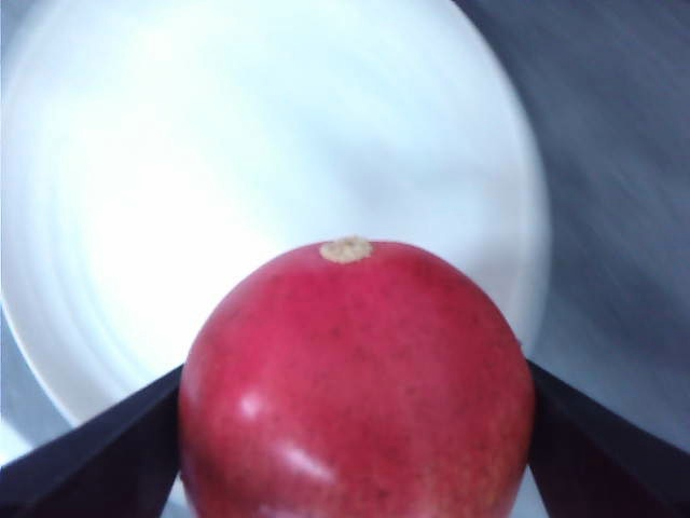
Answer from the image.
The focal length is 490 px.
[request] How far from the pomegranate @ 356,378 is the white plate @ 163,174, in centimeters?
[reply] about 15.0 centimeters
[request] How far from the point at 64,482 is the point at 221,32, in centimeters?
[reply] about 16.6 centimeters
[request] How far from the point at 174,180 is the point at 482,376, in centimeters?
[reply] about 15.4 centimeters
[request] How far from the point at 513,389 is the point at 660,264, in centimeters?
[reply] about 11.0 centimeters
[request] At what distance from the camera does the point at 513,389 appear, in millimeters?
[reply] about 92 millimeters
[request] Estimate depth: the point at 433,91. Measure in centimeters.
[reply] about 17.6 centimeters
